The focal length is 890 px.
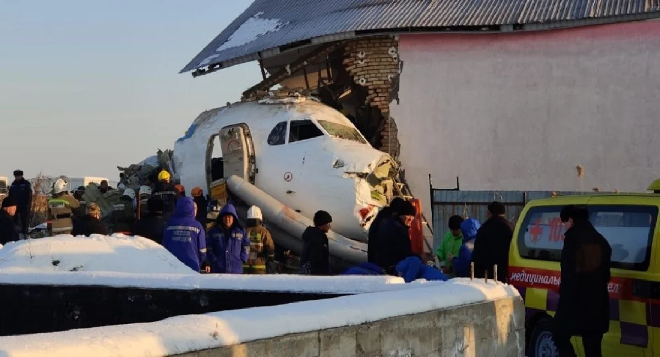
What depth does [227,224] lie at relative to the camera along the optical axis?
10.4m

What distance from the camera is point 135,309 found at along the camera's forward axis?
509 centimetres

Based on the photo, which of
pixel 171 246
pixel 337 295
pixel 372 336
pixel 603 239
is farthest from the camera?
pixel 171 246

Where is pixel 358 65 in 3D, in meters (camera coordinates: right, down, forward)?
(0.65, -2.60, 20.56)

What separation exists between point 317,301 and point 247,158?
1289 cm

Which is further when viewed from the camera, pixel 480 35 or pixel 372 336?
pixel 480 35

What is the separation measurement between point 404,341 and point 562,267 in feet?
10.6

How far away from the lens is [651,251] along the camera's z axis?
22.5 feet

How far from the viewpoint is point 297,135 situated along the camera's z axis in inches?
664

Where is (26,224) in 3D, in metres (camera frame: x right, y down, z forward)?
(-5.69, 0.86, 16.78)

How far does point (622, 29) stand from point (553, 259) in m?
13.0

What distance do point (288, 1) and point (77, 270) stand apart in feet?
62.9

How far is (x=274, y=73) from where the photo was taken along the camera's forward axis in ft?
76.6

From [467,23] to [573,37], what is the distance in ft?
7.60

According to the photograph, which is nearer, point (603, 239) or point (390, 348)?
point (390, 348)

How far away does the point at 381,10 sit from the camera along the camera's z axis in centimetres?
2108

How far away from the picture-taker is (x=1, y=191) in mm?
37062

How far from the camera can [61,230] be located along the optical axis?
1319cm

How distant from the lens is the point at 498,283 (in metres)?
4.93

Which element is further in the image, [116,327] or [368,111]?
[368,111]

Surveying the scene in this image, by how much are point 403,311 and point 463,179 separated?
16.2 metres

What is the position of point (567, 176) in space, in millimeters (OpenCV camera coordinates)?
(5139, -36, 19328)

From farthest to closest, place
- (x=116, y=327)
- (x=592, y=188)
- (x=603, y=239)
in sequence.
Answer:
(x=592, y=188)
(x=603, y=239)
(x=116, y=327)
